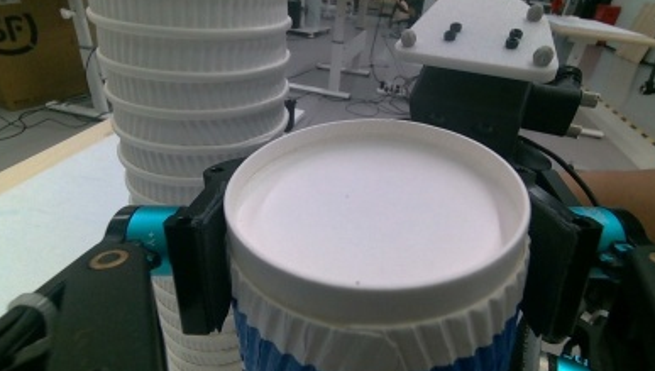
The spot at (483, 339) appears at a camera distance of 6.7 cm.
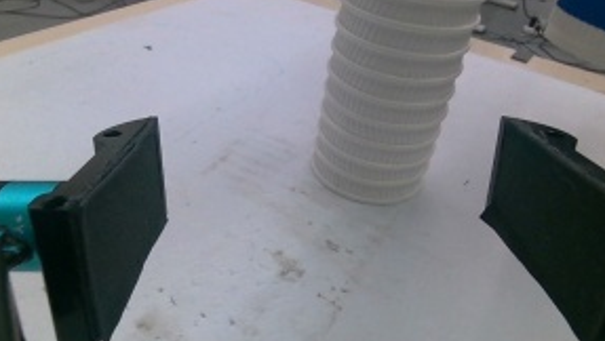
The spot at (391, 152) appears at a camera distance of 27.6 cm.
